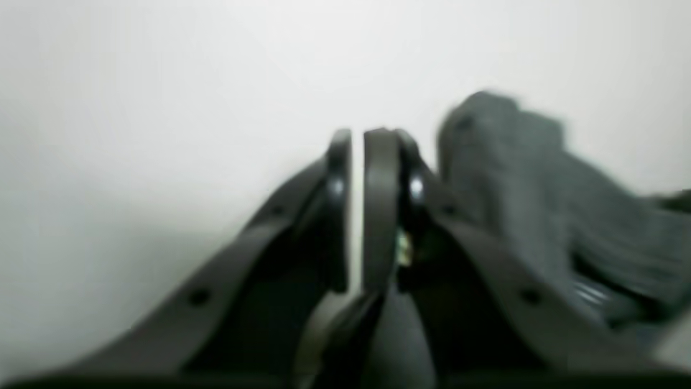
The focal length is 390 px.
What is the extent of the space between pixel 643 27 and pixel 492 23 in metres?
0.079

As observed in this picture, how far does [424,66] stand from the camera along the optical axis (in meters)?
0.162

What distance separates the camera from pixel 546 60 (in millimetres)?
170

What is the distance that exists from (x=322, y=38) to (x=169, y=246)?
0.360 ft

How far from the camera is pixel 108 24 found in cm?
13.9

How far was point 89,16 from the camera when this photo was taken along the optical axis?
0.137m

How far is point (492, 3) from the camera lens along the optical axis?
0.516ft

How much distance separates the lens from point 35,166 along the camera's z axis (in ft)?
0.503

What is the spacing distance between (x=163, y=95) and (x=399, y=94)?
0.093 meters

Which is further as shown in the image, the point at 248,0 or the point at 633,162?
the point at 633,162

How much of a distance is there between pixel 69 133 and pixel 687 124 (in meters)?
0.291

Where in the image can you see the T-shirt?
[547,216]

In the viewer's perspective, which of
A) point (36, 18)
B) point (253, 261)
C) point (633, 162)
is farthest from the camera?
point (633, 162)

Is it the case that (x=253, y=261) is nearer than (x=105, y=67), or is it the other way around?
(x=253, y=261)

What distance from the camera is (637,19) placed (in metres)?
0.170

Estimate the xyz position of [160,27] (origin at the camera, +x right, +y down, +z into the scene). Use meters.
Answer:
(-0.066, -0.060, 0.142)

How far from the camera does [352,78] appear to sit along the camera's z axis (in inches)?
6.26

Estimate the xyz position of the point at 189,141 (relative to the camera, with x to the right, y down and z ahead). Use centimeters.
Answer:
(-6.2, -2.1, 15.9)
